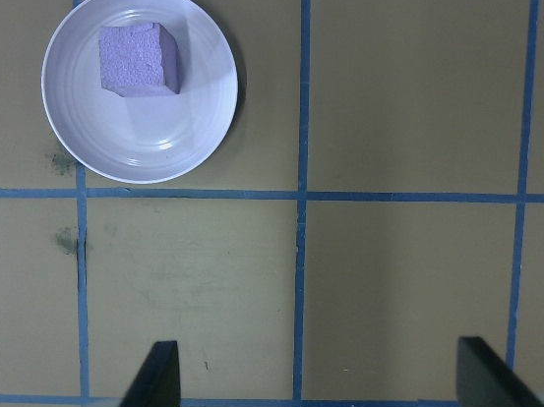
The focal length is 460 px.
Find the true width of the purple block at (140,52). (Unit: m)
About 0.076 meters.
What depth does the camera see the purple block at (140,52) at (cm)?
About 42.0 centimeters.
